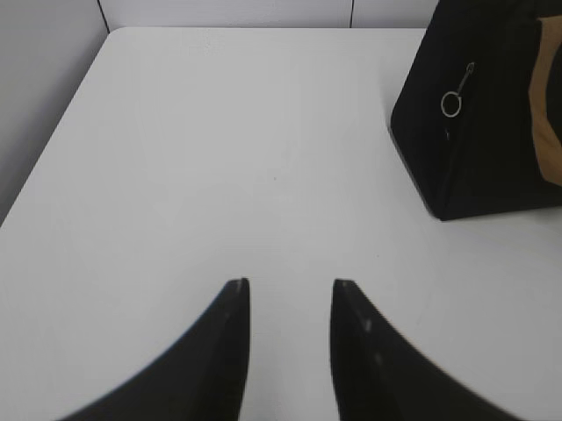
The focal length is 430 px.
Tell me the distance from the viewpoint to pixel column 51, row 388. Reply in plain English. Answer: The camera is separated from pixel column 51, row 388 by 30.0 centimeters.
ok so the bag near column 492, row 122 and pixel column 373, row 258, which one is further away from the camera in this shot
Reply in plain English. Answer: Comparing pixel column 373, row 258 and the bag near column 492, row 122, the more distant object is pixel column 373, row 258.
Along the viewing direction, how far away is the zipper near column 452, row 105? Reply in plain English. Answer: Along the camera's viewing axis, the zipper near column 452, row 105 is 34.2 centimeters out.
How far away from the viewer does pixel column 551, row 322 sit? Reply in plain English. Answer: From the look of it, pixel column 551, row 322 is 33.2 centimeters from the camera.
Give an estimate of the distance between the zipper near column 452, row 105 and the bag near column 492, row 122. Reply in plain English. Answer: Measured point to point, the zipper near column 452, row 105 and the bag near column 492, row 122 are 3.5 centimeters apart.
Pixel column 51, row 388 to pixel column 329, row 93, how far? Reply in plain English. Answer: The 3D distance between pixel column 51, row 388 and pixel column 329, row 93 comes to 40.6 centimeters.
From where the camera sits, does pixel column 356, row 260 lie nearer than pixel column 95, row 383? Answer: no
